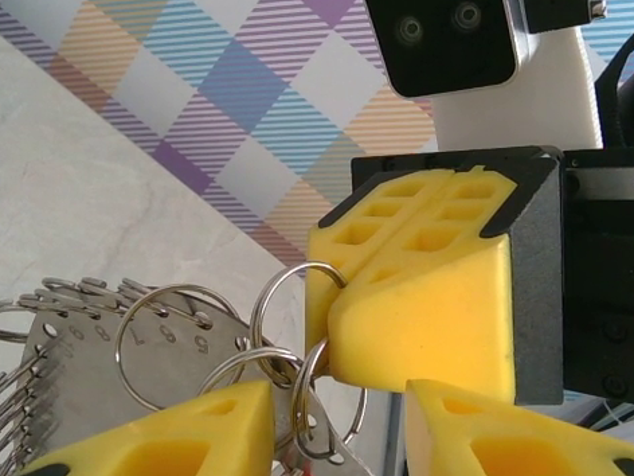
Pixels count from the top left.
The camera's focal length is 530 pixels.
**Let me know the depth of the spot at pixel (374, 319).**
roughly 9.5 centimetres

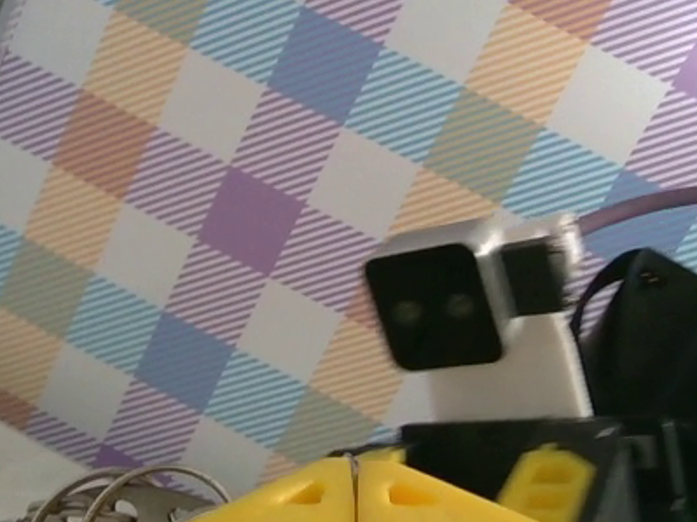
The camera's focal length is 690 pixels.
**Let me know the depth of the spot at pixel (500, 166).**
roughly 67.8 centimetres

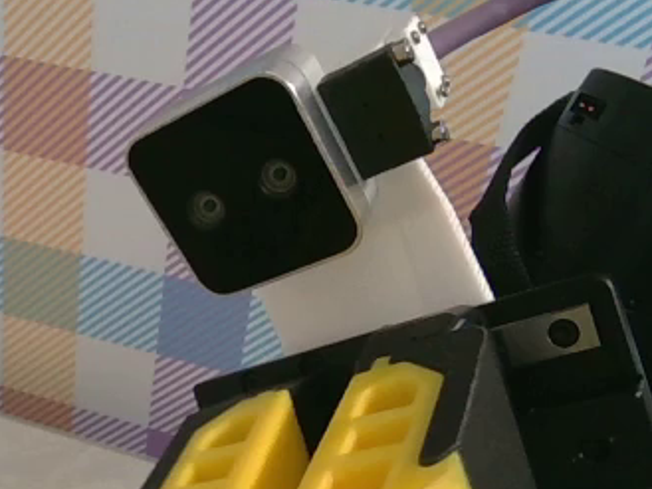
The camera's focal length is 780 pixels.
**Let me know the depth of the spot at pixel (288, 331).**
roughly 19.0 centimetres

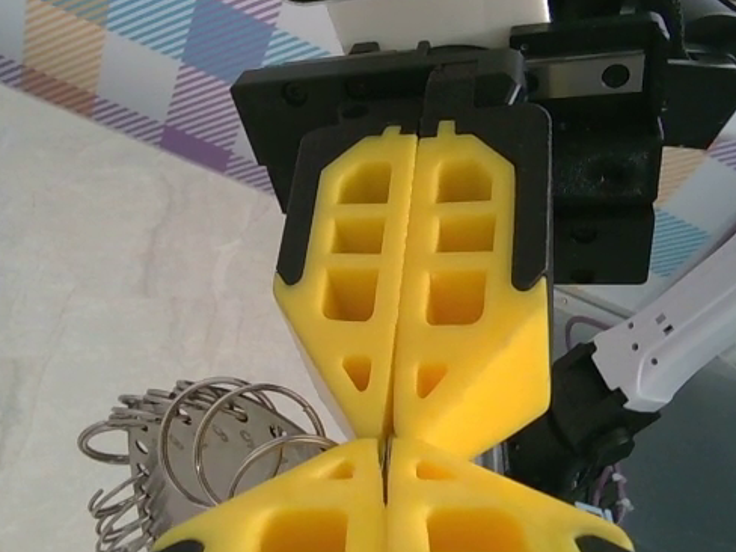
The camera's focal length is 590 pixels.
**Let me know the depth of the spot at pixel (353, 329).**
roughly 10.3 centimetres

